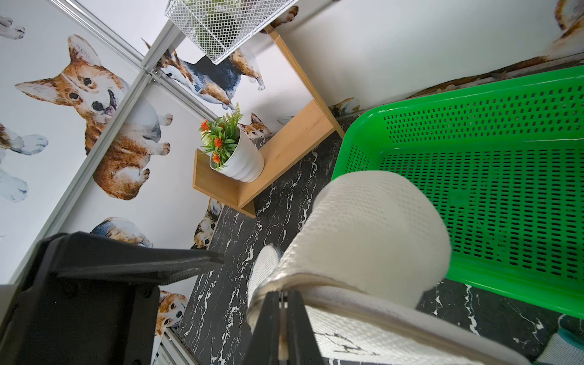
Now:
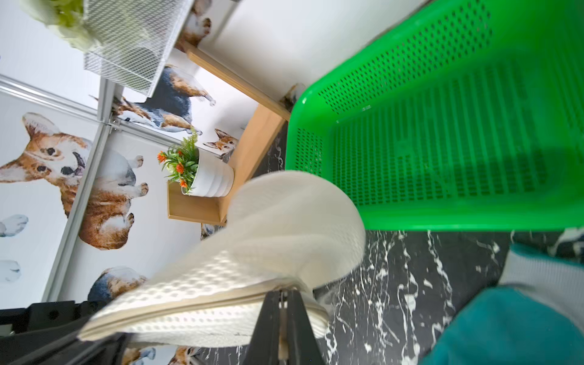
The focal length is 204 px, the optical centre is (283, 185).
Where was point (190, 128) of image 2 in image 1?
[228, 104]
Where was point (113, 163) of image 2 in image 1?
[144, 114]
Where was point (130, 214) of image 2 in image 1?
[147, 170]
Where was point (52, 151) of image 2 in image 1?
[88, 81]
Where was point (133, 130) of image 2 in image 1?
[171, 87]
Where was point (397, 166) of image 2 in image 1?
[447, 214]
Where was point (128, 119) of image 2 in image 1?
[169, 75]
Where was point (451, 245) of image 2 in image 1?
[491, 308]
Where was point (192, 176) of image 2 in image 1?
[228, 154]
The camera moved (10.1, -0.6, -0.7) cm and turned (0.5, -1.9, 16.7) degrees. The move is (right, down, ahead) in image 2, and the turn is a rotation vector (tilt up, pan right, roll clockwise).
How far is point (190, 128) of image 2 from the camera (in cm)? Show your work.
Match in image 1: (228, 104)
Lens distortion: small, but non-square pixels can throw off triangulation
Depth by eye ≈ 76.7 cm
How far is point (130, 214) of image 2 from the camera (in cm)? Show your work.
Match in image 1: (147, 170)
Lens distortion: small
Without the rotation = (147, 170) rotated by (-0.5, 1.9, -16.7) degrees = (158, 210)
Disparity in x = 158 - 130 = 28 px
Pixels from centre = 158 - 283 = -125 px
Depth = (focal length × move right - pixels from centre × move ahead) / disparity = (204 × 10.1 - (-125) × (-0.7)) / 28 = (2060.4 - 87.5) / 28 = 1972.9 / 28 = 70.5 cm
